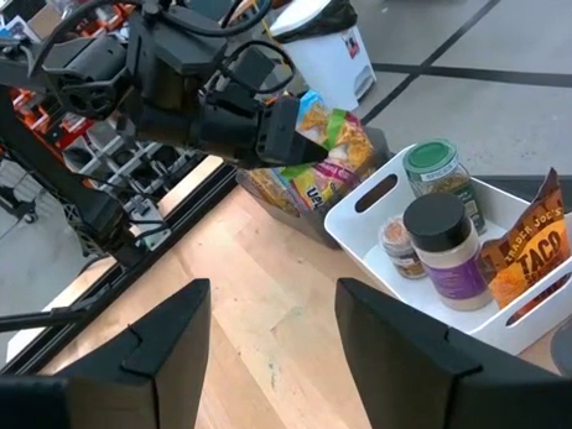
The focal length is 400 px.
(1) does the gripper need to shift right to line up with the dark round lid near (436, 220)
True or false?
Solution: True.
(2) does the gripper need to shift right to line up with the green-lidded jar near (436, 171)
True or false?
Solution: True.
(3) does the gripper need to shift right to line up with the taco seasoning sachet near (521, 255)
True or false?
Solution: True.
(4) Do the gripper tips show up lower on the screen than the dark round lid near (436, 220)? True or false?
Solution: True.
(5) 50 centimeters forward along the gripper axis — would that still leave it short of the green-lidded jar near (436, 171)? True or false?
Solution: False.
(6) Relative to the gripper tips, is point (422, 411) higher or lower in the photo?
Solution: Lower.
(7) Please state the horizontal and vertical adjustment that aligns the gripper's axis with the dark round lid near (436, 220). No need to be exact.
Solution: Right 14 centimeters; down 5 centimeters.
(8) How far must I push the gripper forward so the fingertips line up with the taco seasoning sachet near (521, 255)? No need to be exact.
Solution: 15 centimeters.
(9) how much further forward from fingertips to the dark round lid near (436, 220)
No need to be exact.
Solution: 19 centimeters.
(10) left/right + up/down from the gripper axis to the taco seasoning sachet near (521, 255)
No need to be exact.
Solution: Right 19 centimeters; down 6 centimeters.
